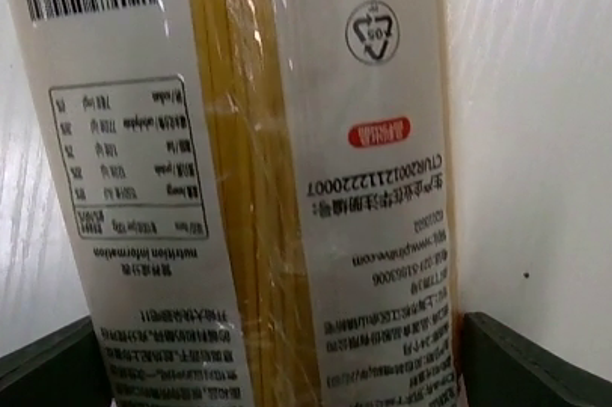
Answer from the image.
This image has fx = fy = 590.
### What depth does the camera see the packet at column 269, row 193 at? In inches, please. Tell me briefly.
The depth is 4.2 inches.

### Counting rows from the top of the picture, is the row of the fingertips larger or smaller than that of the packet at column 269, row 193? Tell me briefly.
The row number is larger for the fingertips.

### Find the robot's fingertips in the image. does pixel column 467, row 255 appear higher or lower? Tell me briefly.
Pixel column 467, row 255 is higher in the image.

